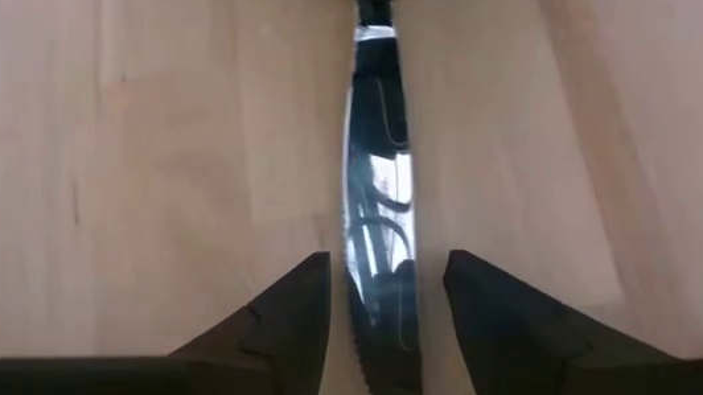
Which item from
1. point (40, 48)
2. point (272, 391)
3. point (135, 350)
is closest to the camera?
point (272, 391)

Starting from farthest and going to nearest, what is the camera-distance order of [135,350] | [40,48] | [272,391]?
[40,48] > [135,350] > [272,391]

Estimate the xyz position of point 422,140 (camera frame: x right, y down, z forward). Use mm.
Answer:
(19, -15, 113)

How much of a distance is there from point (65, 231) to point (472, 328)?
0.350 feet

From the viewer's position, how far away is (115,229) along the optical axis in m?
0.114

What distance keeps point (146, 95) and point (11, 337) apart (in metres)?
0.071

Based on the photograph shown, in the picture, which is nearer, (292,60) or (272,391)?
(272,391)

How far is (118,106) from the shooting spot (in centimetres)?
12.1

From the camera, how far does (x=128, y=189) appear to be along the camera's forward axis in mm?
116

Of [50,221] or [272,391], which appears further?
[50,221]

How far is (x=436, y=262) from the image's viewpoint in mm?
107

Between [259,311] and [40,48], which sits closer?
[259,311]

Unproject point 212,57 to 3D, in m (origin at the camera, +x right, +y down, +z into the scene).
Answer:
(-0.040, -0.040, 0.122)

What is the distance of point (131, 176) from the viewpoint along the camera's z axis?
0.384 ft

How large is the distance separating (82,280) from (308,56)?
0.279 feet

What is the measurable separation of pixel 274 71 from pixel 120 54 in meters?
0.046

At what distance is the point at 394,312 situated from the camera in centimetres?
10.1

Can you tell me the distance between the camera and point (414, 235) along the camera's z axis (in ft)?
0.345

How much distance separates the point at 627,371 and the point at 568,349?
1.3 cm

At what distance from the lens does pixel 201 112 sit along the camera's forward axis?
4.69 inches

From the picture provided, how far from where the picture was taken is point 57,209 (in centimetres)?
11.6

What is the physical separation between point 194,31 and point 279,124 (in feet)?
0.129

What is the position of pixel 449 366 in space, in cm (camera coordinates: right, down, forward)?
(2.4, 4.1, 10.4)
